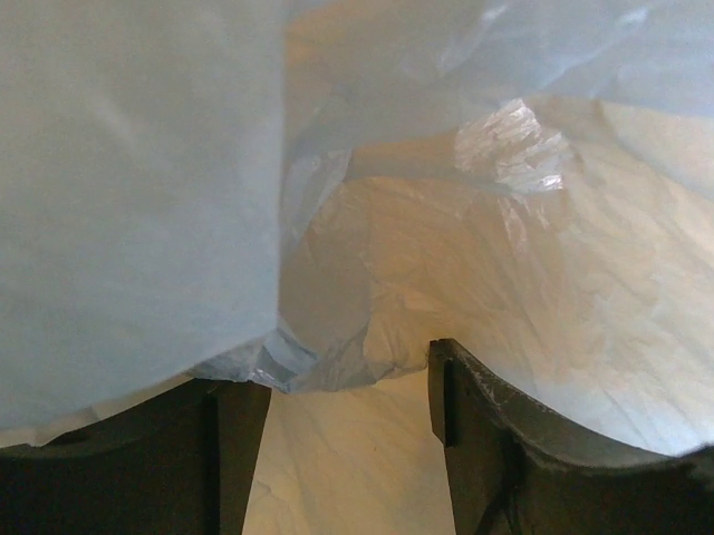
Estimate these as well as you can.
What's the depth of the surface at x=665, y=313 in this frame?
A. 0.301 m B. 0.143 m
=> B
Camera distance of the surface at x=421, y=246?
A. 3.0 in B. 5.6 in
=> B
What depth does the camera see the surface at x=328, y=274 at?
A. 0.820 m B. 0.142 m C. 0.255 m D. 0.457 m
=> B
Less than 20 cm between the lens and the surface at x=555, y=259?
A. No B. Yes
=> B
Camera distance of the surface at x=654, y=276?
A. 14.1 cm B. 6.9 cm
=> A
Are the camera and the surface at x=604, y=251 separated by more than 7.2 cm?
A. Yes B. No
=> A
